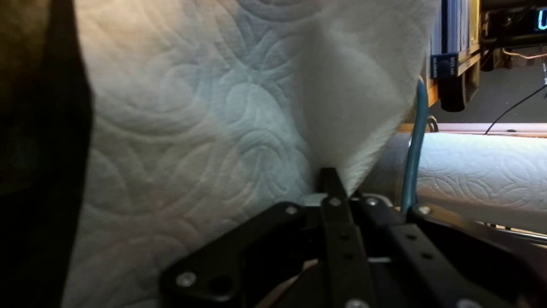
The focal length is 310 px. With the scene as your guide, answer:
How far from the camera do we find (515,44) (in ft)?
1.920

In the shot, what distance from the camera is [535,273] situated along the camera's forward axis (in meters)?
0.084

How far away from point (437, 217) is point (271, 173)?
6.5 centimetres

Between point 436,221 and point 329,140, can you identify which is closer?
point 436,221

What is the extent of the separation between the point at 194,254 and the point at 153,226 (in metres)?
0.016

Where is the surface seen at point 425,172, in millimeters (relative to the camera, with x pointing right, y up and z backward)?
(145, -17, -304)

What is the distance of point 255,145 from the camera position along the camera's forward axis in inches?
4.92

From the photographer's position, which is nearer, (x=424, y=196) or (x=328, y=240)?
(x=328, y=240)

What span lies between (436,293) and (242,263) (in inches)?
2.00

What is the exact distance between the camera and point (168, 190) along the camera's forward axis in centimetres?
9.9

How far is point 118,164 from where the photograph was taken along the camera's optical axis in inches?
3.47

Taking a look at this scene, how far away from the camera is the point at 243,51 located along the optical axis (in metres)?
0.123

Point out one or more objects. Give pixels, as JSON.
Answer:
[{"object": "nearby cable", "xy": [414, 158]}]

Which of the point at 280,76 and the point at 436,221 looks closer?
the point at 436,221

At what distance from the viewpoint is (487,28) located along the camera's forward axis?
1.990ft

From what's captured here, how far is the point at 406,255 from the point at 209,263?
0.181 ft

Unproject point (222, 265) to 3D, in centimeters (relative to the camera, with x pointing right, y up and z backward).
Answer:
(-1.5, -3.1, -8.8)

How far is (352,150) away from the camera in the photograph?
15.6cm
